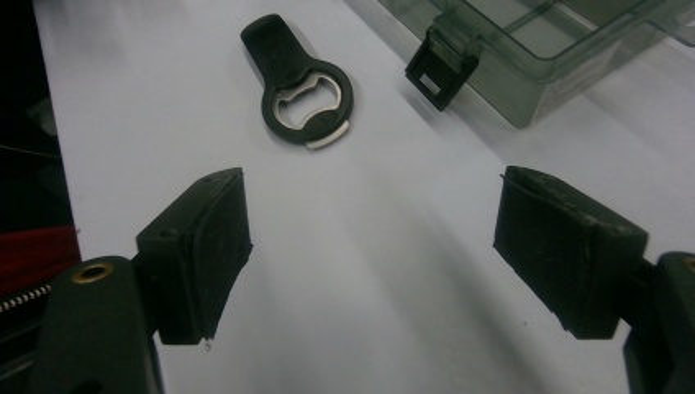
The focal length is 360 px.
Q1. Measure the spot at (145,250) to the spot at (467,260), straight line. Measure in centimeters.
A1. 10.9 centimetres

Q2. What depth would a depth sensor at the camera report for the spot at (482,138)? Measure in centimeters.
A2. 15.4 centimetres

Q3. the camera and the spot at (358,332) more than 28 centimetres apart? (Y/N)
A3. N

Q4. How much distance separates the camera from the spot at (145,250)? Measure in centimeters.
A4. 6.6 centimetres

